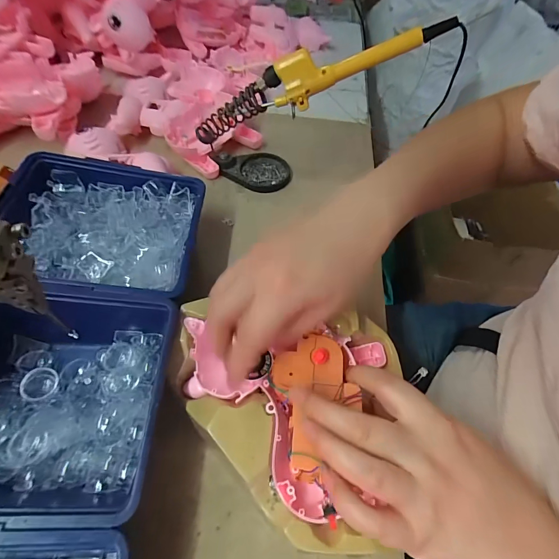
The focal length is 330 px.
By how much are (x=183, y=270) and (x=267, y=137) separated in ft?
0.82

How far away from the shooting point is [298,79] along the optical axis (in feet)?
1.06

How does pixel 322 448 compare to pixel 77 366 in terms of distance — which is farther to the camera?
pixel 77 366

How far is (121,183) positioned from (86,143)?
0.12 metres

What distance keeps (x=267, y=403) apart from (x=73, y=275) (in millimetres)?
201

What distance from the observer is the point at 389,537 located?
15.8 centimetres

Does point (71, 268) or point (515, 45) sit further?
point (515, 45)

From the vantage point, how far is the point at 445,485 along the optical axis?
0.539 ft

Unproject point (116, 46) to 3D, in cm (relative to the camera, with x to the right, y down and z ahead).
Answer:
(-24.2, -34.6, 48.2)

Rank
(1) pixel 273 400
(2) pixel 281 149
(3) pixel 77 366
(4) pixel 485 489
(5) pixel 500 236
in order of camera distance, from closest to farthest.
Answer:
1. (4) pixel 485 489
2. (1) pixel 273 400
3. (3) pixel 77 366
4. (2) pixel 281 149
5. (5) pixel 500 236

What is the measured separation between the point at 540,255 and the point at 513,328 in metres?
0.51

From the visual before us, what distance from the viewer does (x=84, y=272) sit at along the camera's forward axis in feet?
0.95

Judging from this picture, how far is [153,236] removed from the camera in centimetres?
32.1

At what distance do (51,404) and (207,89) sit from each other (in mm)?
419

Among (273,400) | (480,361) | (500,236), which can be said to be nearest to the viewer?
(273,400)

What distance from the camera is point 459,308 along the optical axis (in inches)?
17.14

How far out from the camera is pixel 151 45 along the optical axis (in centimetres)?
50.4

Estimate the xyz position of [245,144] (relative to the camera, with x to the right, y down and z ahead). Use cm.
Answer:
(-4.7, -18.7, 44.8)

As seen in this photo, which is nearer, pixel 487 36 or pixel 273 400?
pixel 273 400

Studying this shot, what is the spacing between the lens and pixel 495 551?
15.5cm

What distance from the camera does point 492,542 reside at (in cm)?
15.7

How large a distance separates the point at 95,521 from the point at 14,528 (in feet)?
0.12

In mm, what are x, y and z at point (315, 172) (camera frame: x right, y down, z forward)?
(49, -145, 438)
